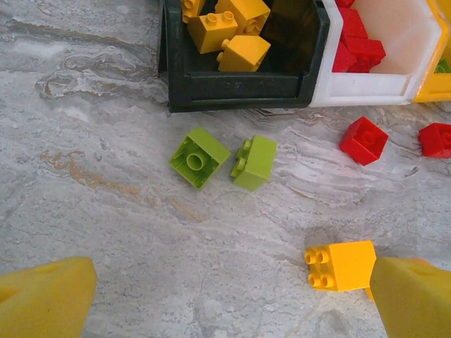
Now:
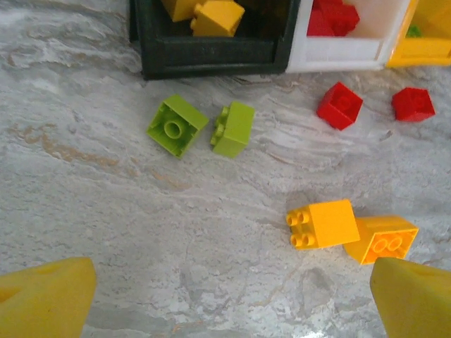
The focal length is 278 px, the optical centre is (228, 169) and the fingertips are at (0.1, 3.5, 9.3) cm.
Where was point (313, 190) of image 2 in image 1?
[333, 226]
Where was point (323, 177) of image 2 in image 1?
[344, 213]
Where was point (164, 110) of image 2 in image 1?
[187, 143]
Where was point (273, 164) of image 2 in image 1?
[292, 198]
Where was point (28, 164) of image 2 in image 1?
[55, 189]
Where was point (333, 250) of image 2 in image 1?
[353, 292]
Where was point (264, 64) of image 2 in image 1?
[288, 98]
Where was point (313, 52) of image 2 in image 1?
[337, 87]
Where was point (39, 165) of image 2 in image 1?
[65, 191]
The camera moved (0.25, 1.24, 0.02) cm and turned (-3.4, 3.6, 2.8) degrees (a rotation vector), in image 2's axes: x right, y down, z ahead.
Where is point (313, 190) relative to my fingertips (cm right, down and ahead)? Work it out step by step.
Match in image 1: (333, 226)
Lens distortion: small, but there's too little parallax to triangulate reliably
Depth by eye ~ 24.3 cm
Right of the camera = (x - centre x) * depth / focal length = (313 - 228) * 24.3 / 278 = 7.4 cm
Down from the camera = (y - centre y) * depth / focal length = (190 - 169) * 24.3 / 278 = 1.8 cm
Offset = (right, down, depth) - fingertips = (7.4, 1.8, 24.3) - (0.1, 3.5, 9.3) = (7.3, -1.7, 15.0) cm
Would the fingertips close on that exact spot? no
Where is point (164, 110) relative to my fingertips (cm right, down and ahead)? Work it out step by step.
Match in image 1: (187, 143)
Lens distortion: small
Corrected for the turn = (187, 143) rotated by (3.4, -3.6, -2.8) degrees = (167, 128)
Disparity in y = 128 - 110 = 18 px
Pixels from centre = 128 - 169 = -41 px
Depth = (focal length * move down - pixels from centre * move ahead) / disparity = (278 * 1.24 - (-41) * 0.02) / 18 = (344.72 - (-0.82)) / 18 = 345.54 / 18 = 19.2 cm
Right of the camera = (x - centre x) * depth / focal length = (164 - 228) * 19.2 / 278 = -4.4 cm
Down from the camera = (y - centre y) * depth / focal length = (110 - 169) * 19.2 / 278 = -4.1 cm
Offset = (right, down, depth) - fingertips = (-4.4, -4.1, 19.2) - (0.1, 3.5, 9.3) = (-4.5, -7.6, 9.9) cm
Would the fingertips close on that exact spot? no
